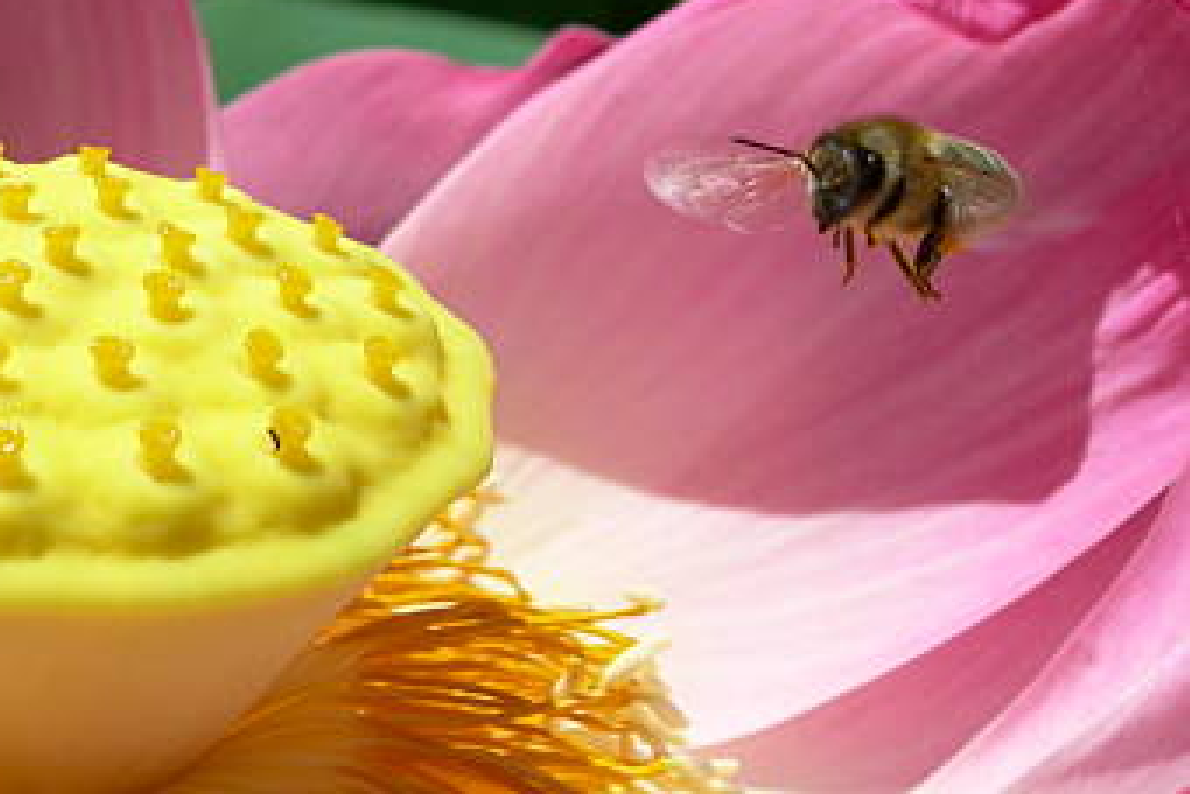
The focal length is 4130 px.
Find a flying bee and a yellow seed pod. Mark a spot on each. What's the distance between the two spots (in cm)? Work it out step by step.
Flying bee: at (852, 190), depth ~ 21.8 cm
Yellow seed pod: at (71, 449), depth ~ 20.2 cm
Gap across the image ~ 4.3 cm
Depth gap = 21.8 - 20.2 = 1.6 cm
Straight-line distance = sqrt(gap across the image**2 + depth gap**2) = sqrt(4.3**2 + 1.6**2) = 4.6 cm
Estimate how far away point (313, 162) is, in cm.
26.8
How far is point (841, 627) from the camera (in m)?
0.238
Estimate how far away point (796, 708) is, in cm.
23.5
